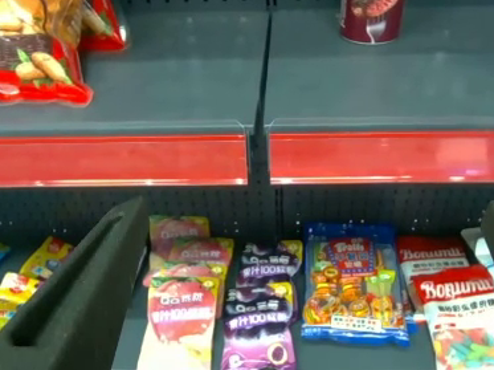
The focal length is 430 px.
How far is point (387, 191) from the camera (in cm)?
76.8
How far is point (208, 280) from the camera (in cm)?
71.5
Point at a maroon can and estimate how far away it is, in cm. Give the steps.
Location: (384, 13)
Edges: (341, 15), (401, 15)
Size in pixels = 401 − 341 = 60 px
Actual size ≈ 6.4 cm
Distance = focal length × actual size / size in pixels = 430 × 6.4 / 60 = 45.9 cm
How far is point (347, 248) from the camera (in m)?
0.75
